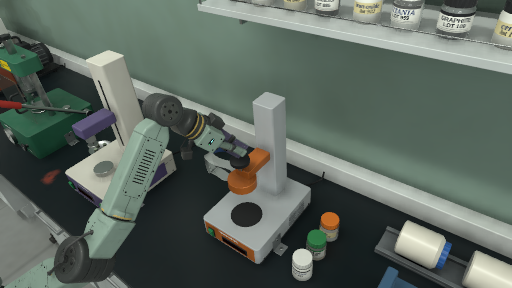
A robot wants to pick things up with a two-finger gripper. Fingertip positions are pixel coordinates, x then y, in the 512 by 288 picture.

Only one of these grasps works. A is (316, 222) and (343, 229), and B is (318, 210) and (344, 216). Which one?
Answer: A

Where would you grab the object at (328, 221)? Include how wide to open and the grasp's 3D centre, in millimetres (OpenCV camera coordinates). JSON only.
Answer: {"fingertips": [[316, 223], [342, 227]], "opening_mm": 76, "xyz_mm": [226, 251, 1091]}

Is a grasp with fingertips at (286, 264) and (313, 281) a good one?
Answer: No

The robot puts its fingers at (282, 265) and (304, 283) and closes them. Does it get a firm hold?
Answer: No

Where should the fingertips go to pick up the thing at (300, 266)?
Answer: [[288, 263], [316, 265]]

